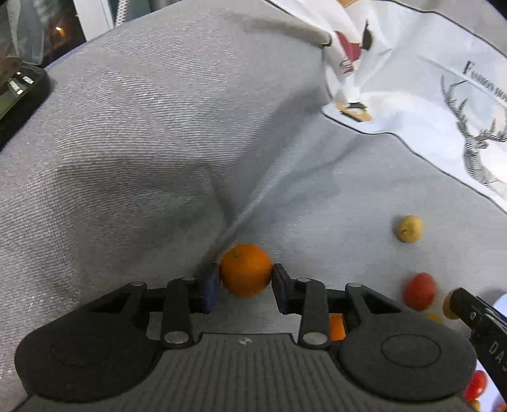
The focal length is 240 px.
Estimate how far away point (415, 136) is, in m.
0.263
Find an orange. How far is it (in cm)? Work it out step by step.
Location: (245, 266)
Endpoints: (227, 288), (264, 251)
Apparent size = √((264 − 227)² + (288 − 251)²) = 52 px
True size ≈ 3.3 cm
Distance from the camera = focal length × true size ÷ apparent size = 240 × 3.3 ÷ 52 = 15.2 cm
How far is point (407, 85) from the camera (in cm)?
29.2
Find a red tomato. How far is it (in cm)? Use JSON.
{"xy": [421, 289], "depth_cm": 15.3}
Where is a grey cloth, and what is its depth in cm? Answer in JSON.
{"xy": [182, 138], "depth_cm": 10.8}
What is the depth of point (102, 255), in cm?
9.1
